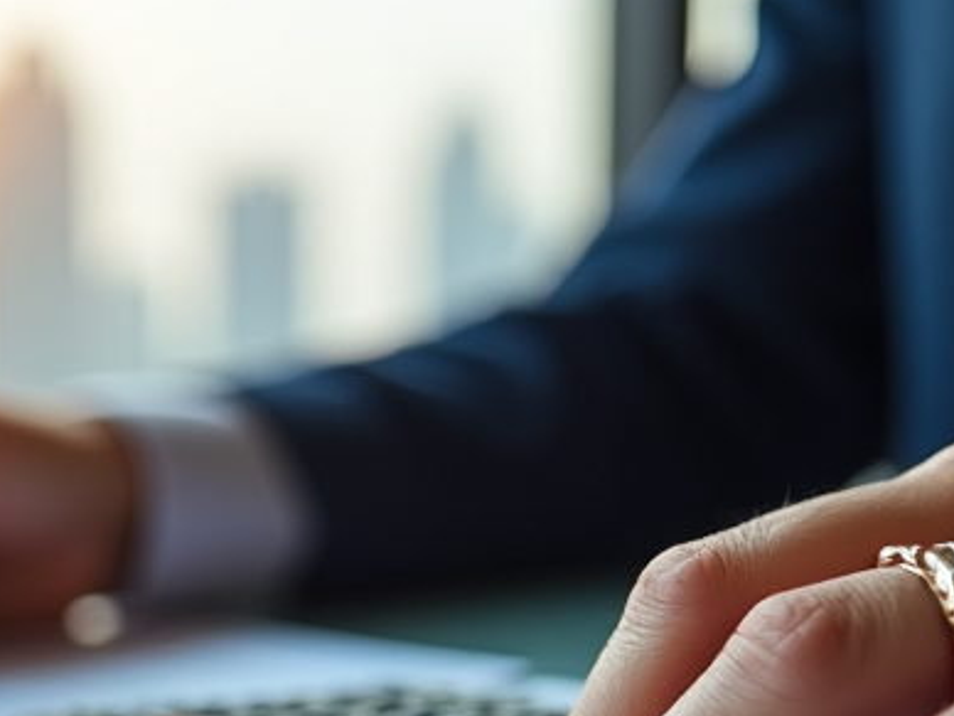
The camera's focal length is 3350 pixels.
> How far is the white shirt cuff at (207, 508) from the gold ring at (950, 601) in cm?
34.0
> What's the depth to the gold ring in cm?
48.3
